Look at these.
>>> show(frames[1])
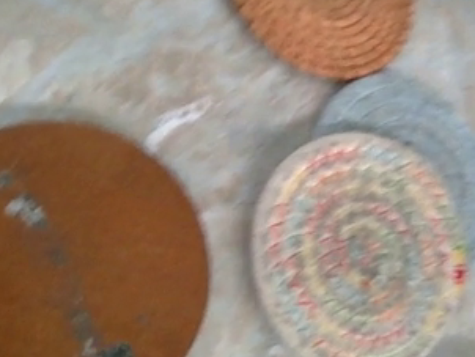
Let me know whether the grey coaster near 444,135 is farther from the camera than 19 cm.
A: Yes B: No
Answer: A
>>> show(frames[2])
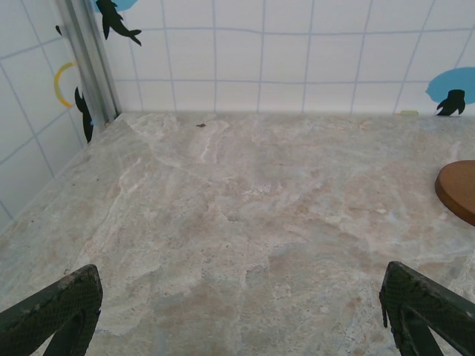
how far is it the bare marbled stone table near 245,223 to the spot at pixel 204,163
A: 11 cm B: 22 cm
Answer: A
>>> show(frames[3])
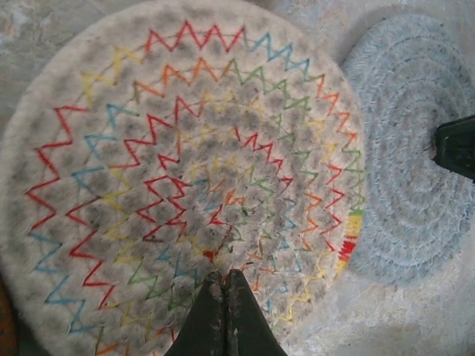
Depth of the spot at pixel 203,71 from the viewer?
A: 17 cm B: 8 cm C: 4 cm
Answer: B
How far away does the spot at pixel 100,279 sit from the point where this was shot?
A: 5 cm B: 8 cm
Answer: B
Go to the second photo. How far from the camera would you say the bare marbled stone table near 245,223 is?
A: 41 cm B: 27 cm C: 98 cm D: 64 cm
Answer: B
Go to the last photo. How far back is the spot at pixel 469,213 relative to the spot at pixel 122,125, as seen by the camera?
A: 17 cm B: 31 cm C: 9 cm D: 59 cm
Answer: C
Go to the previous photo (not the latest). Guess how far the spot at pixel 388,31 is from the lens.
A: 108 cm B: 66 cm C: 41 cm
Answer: C
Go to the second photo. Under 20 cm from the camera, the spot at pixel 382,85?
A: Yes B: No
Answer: B
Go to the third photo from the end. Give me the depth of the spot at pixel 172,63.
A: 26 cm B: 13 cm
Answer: A
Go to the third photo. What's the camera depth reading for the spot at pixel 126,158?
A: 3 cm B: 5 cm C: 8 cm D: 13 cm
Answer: C
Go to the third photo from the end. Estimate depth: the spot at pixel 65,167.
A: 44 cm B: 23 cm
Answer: B
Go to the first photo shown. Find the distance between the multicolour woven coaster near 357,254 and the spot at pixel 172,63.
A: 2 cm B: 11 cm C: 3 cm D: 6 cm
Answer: B
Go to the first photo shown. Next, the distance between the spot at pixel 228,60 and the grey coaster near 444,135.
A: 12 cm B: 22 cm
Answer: A
